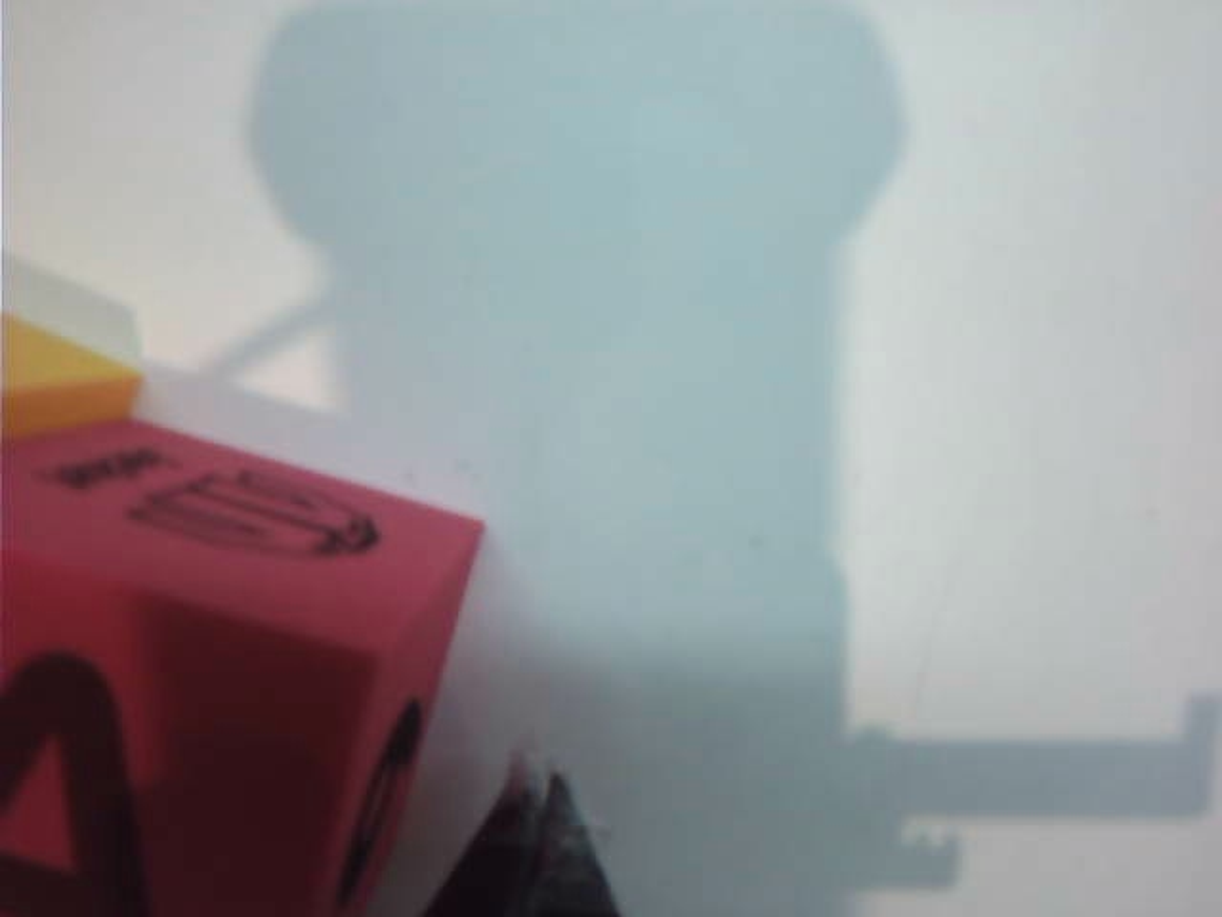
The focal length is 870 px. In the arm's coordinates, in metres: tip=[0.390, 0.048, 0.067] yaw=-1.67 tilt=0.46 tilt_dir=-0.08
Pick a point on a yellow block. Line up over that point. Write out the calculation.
Yellow block: pixel (62, 383)
Where the gripper would land: (566, 688)
Gap right in the image ≈ -0.060 m
Gap up in the image ≈ 0.043 m
Image right, in the arm's axes = (cos(yaw), sin(yaw)) = (cos(-1.67), sin(-1.67)) = (-0.099, -0.995)
Image up, in the arm's axes = (-sin(yaw), cos(yaw)) = (0.995, -0.099)
Move = gap right × image right + gap up × image up = -0.060 × (-0.099, -0.995) + 0.043 × (0.995, -0.099) = (0.049, 0.055) m
Target = tip + move = (0.390, 0.048) + (0.049, 0.055) = (0.439, 0.103) m
Length of the move = √(0.049² + 0.055²) = 0.074 m
Lined up before the move (within 0.02 m)? 0.074 ≥ 0.02, so no
